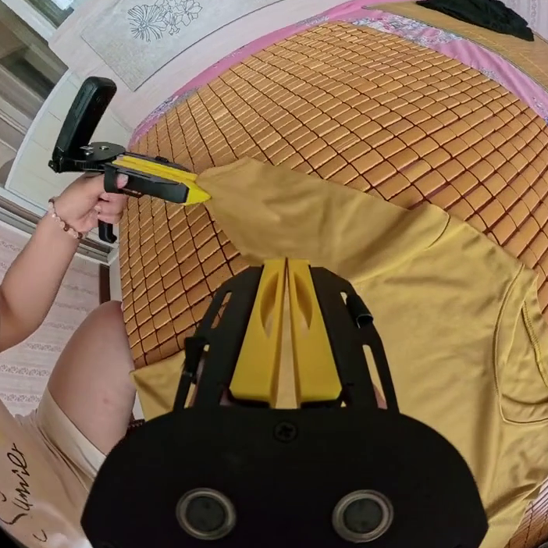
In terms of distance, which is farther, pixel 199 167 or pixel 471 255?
pixel 199 167

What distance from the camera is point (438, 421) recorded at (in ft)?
0.496

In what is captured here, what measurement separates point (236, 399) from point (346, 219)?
0.720 ft

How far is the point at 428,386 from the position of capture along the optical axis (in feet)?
0.545

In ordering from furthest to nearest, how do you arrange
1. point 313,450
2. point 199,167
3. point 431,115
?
1. point 199,167
2. point 431,115
3. point 313,450

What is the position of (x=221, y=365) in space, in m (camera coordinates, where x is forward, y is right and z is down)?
(0.068, -0.017, 0.030)

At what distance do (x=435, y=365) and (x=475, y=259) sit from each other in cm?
11.6

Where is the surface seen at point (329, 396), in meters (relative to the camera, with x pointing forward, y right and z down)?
(0.059, 0.016, 0.037)

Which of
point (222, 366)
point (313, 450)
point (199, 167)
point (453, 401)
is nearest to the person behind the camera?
point (313, 450)

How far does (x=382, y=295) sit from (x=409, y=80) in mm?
399

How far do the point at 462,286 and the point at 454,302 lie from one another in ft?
0.061

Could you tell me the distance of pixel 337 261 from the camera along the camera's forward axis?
22.7 centimetres

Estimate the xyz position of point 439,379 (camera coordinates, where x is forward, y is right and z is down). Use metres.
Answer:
(0.163, 0.159, 0.106)

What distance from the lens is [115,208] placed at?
243 millimetres

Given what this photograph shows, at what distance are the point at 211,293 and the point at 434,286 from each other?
0.869 ft

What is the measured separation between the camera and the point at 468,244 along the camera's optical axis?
0.173 metres

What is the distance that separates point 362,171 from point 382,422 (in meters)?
0.274

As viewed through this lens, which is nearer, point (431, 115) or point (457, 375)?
point (457, 375)

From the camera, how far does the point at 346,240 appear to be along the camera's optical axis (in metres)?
0.227

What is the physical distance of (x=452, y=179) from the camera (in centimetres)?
19.5

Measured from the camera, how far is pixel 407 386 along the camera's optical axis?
17.5cm

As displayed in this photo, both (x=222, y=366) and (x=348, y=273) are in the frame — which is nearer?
(x=222, y=366)

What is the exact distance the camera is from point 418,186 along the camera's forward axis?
211 millimetres
